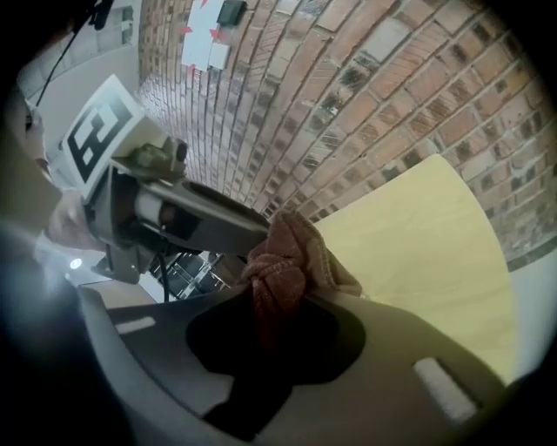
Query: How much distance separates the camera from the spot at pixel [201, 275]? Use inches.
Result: I'd estimate 166.3 inches.
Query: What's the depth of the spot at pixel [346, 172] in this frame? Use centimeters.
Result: Approximately 36.2 centimeters.
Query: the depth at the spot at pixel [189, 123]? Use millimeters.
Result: Somewhere near 560 millimeters.
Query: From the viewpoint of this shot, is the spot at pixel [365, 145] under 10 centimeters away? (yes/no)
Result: No
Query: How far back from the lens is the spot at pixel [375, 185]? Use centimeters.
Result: The spot at pixel [375, 185] sits about 33.3 centimeters away.
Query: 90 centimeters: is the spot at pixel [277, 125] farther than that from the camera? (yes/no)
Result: No
